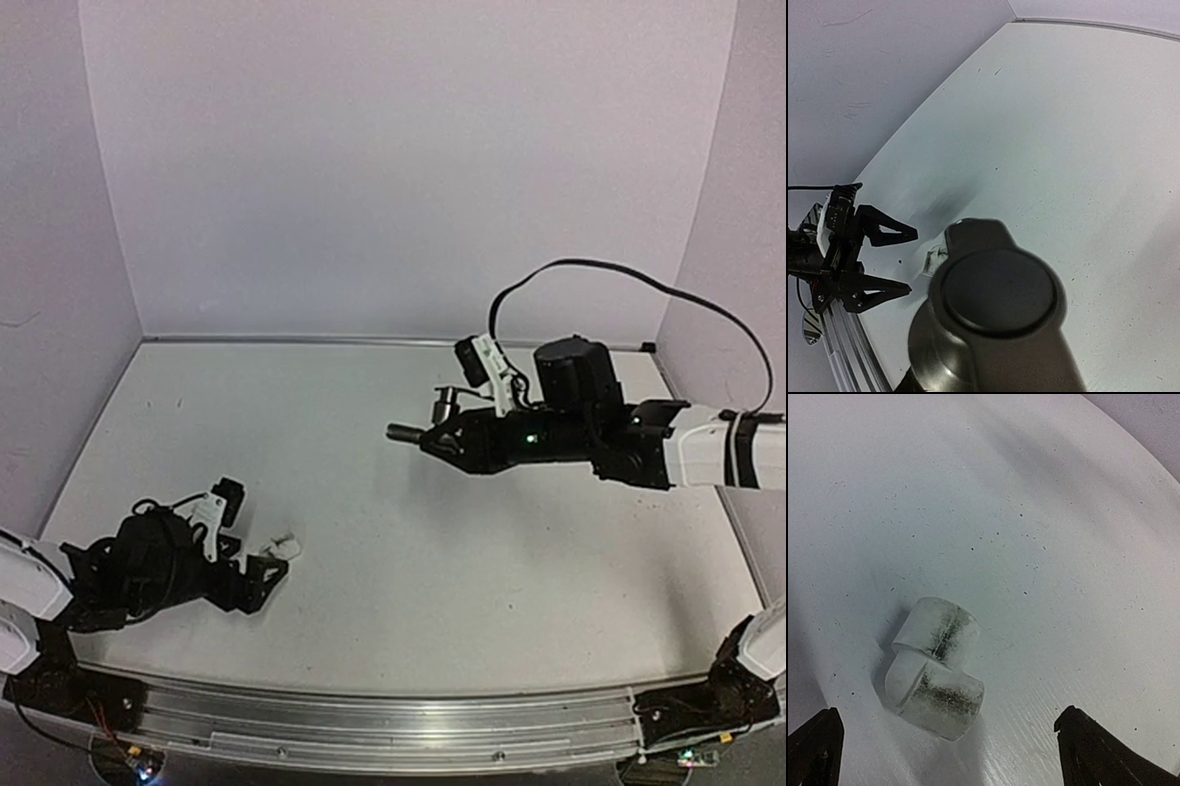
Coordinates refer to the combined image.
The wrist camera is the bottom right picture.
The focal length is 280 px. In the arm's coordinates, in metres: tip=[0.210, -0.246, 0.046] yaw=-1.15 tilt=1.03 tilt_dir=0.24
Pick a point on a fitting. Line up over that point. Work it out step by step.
Fitting: at (935, 667)
Where the gripper would land: (940, 728)
Offset right in the picture ≈ -0.004 m
Offset up in the picture ≈ 0.027 m
Picture right, in the arm's axes = (cos(yaw), sin(yaw)) = (cos(-1.15), sin(-1.15)) = (0.408, -0.913)
Picture up, in the arm's axes = (-sin(yaw), cos(yaw)) = (0.913, 0.408)
Move = offset right × picture right + offset up × picture up = -0.004 × (0.408, -0.913) + 0.027 × (0.913, 0.408) = (0.023, 0.015) m
New position = tip + move = (0.210, -0.246) + (0.023, 0.015) = (0.233, -0.231) m
Length of the move = √(0.023² + 0.015²) = 0.027 m
Lined up before moving (within 0.02 m)? 0.027 ≥ 0.02, so no
